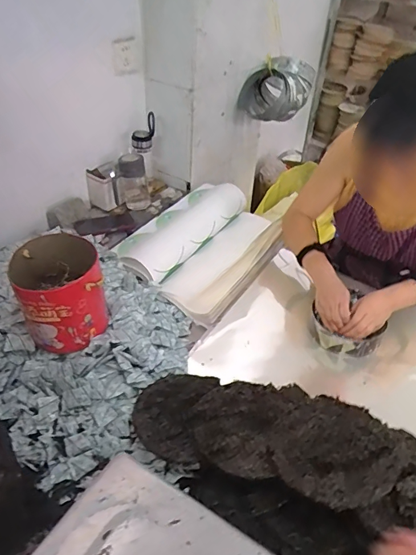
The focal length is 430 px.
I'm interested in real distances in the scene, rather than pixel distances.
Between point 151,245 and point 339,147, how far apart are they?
517 millimetres

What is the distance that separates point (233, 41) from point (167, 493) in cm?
120.5

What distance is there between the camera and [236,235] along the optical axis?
1.229m

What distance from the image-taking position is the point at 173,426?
735 millimetres

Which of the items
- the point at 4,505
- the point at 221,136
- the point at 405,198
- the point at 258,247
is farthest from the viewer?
the point at 221,136

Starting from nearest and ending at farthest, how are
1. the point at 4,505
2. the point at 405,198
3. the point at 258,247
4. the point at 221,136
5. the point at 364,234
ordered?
1. the point at 4,505
2. the point at 405,198
3. the point at 364,234
4. the point at 258,247
5. the point at 221,136

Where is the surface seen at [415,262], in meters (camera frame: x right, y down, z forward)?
(0.500, -0.036, 1.035)

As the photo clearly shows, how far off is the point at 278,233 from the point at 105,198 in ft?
1.663

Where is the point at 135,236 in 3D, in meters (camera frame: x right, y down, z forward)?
(-0.197, -0.112, 1.164)

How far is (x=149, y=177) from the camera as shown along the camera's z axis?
132.5cm

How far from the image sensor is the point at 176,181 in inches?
53.68

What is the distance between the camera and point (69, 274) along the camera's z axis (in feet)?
2.927

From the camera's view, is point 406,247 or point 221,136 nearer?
point 406,247

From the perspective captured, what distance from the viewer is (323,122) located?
7.437ft

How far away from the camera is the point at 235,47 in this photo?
50.36 inches

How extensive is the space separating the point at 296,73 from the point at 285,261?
64.0cm

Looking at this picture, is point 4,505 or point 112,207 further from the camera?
point 112,207

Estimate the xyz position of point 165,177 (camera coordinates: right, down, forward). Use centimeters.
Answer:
(-13.4, -31.6, 135.7)

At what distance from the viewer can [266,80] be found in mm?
1446

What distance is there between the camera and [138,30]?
47.26 inches

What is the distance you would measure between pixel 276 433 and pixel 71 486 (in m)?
0.351

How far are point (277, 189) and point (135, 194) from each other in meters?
0.691

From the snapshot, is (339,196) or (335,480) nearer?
(335,480)
